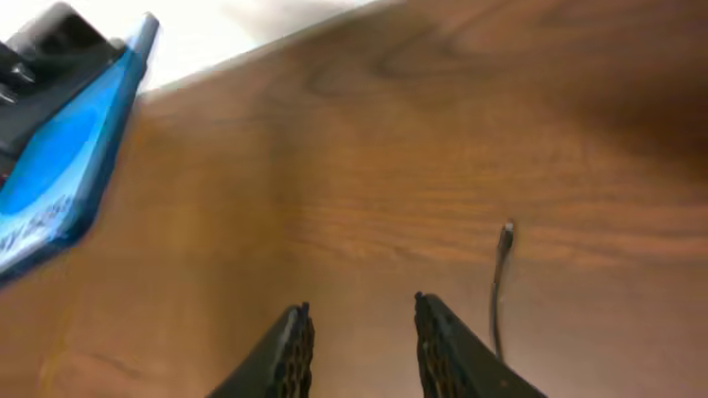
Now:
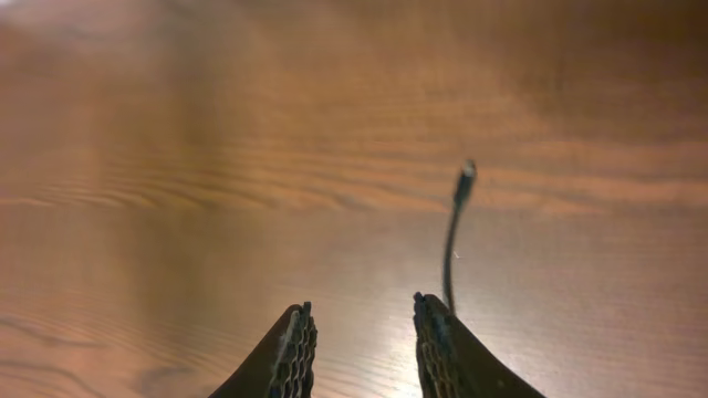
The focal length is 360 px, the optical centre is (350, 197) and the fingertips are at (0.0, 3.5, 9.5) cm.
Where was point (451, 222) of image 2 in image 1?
[497, 271]
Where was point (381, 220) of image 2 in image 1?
[435, 269]
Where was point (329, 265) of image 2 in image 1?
[388, 308]
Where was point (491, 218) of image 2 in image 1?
[532, 268]
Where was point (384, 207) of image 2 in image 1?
[438, 258]
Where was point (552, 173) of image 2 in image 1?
[583, 230]
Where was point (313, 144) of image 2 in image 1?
[378, 204]
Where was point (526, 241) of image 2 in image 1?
[564, 289]
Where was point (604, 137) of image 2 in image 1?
[627, 200]
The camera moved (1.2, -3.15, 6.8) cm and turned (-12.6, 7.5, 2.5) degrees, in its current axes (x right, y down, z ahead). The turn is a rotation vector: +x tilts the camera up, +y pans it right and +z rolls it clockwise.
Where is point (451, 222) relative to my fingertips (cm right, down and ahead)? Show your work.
Match in image 1: (497, 271)
Lens distortion: small
Without the rotation = (497, 271) rotated by (12.6, -7.5, -2.5) degrees = (443, 184)
Shift in y = 184 - 222 = -38 px
Pixels from centre = 184 - 197 = -13 px
Depth = (focal length × move down - pixels from centre × move ahead) / shift = (360 × (-3.15) - (-13) × 6.8) / (-38) = (-1134 - (-88.4)) / (-38) = -1045.6 / (-38) = 27.5 cm
Right of the camera = (x - centre x) × depth / focal length = (451 - 350) × 27.5 / 360 = 7.7 cm
Down from the camera = (y - centre y) × depth / focal length = (222 - 197) × 27.5 / 360 = 1.9 cm
Offset = (right, down, depth) - fingertips = (7.7, 1.9, 27.5) - (0.0, 3.5, 9.5) = (7.7, -1.6, 18.0) cm
Would the fingertips close on that exact spot? no
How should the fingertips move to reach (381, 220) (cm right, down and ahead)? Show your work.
Match in image 1: (435, 269)
Lens distortion: small
Without the rotation = (435, 269) rotated by (12.6, -7.5, -2.5) degrees = (386, 186)
Shift in y = 186 - 220 = -34 px
Pixels from centre = 186 - 197 = -11 px
Depth = (focal length × move down - pixels from centre × move ahead) / shift = (360 × (-3.15) - (-11) × 6.8) / (-34) = (-1134 - (-74.8)) / (-34) = -1059.2 / (-34) = 31.2 cm
Right of the camera = (x - centre x) × depth / focal length = (381 - 350) × 31.2 / 360 = 2.7 cm
Down from the camera = (y - centre y) × depth / focal length = (220 - 197) × 31.2 / 360 = 2.0 cm
Offset = (right, down, depth) - fingertips = (2.7, 2.0, 31.2) - (0.0, 3.5, 9.5) = (2.7, -1.5, 21.7) cm
Would the fingertips close on that exact spot? no
